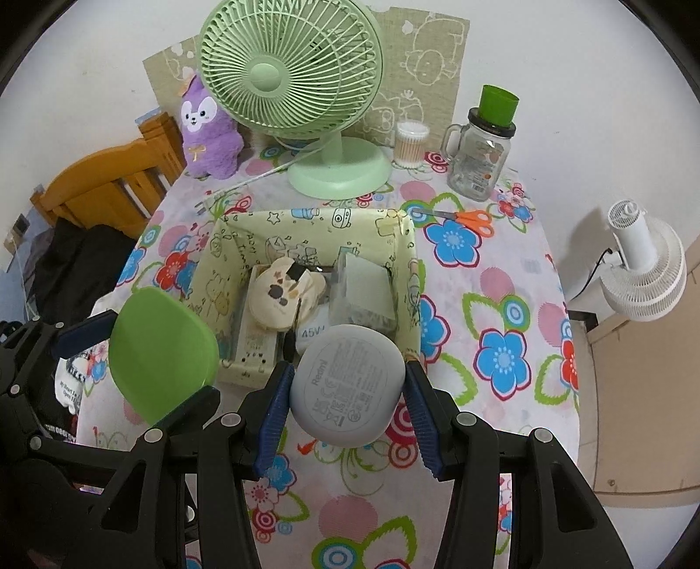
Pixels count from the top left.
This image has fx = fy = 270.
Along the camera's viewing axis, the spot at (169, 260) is 360 mm out.
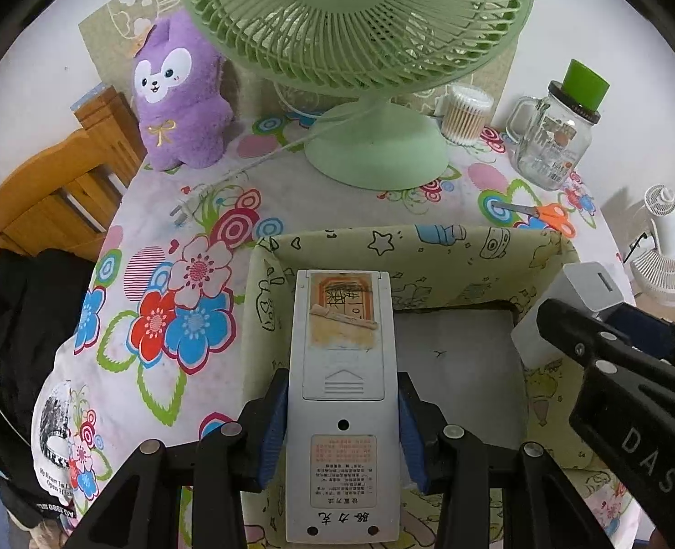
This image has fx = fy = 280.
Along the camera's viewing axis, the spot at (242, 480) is 56 mm out.
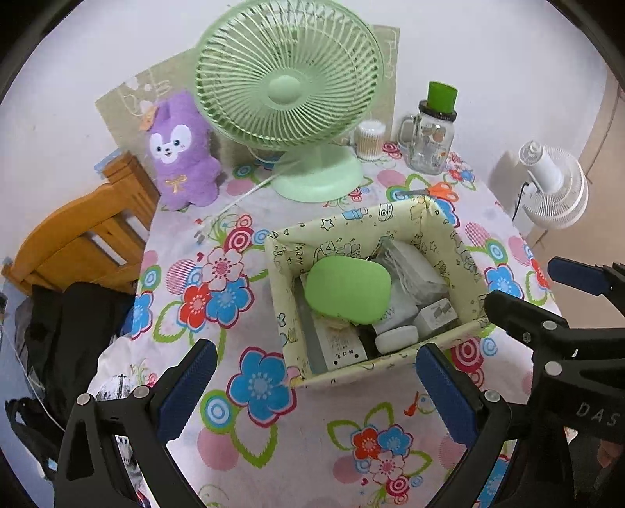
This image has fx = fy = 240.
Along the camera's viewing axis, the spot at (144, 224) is 481 mm out.
